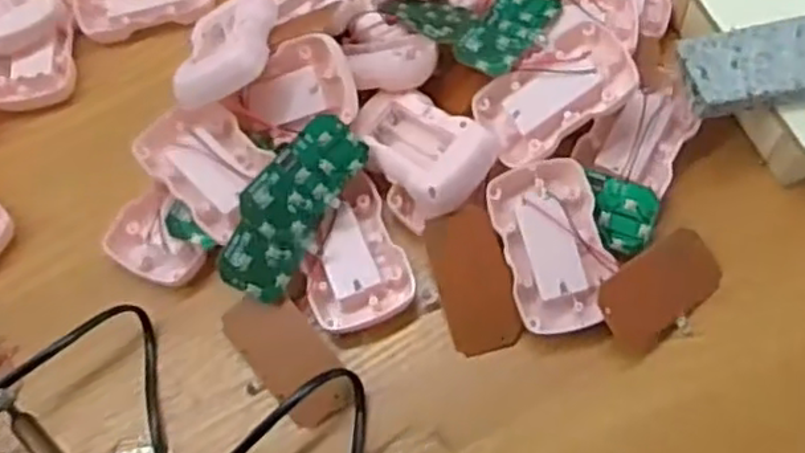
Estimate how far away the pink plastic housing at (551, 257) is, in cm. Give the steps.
Endpoints: (531, 165), (581, 332)
Actual size ≈ 9.1 cm
Size in pixels = sqrt((581 - 531)^2 + (332 - 165)^2) = 174 px
Focal length ≈ 830 px
Depth = focal length * actual size / size in pixels = 830 * 9.1 / 174 = 43.4 cm
